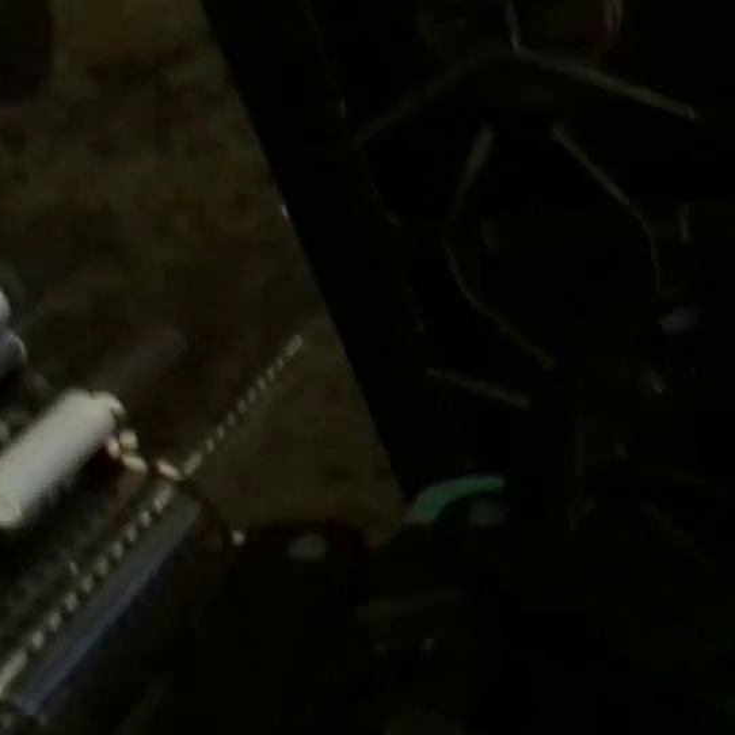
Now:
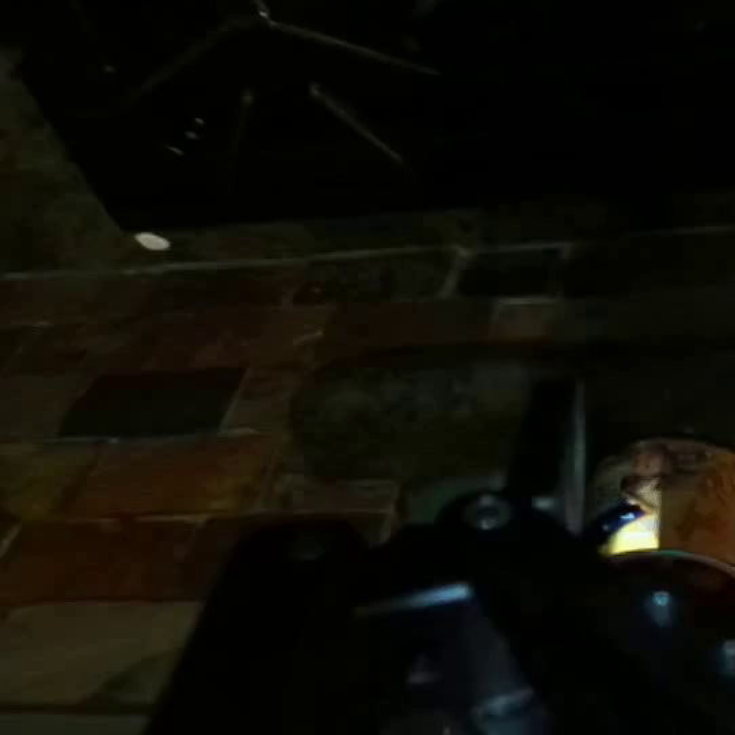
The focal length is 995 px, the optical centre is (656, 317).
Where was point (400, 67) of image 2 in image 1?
[722, 490]
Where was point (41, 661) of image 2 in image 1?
out of view
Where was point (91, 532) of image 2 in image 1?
out of view
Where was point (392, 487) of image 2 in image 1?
out of view
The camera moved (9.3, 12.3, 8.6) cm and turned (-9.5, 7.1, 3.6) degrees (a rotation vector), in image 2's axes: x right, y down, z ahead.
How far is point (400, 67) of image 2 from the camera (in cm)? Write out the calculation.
Same point in image 1: (722, 490)
Lens distortion: small
Without the rotation = (722, 490) rotated by (9.5, -7.1, -3.6) degrees = (604, 323)
Shift in y = 323 - 67 = 256 px
Pixels from centre = 323 - 317 = 6 px
Depth = (focal length · move down - pixels from centre · move ahead) / shift = (995 · 12.3 - 6 · 8.6) / 256 = (12238.5 - 51.6) / 256 = 12186.9 / 256 = 47.6 cm
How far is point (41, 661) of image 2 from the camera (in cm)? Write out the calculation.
Same point in image 1: out of view, so can't triangulate
Depth ≈ 44.7 cm
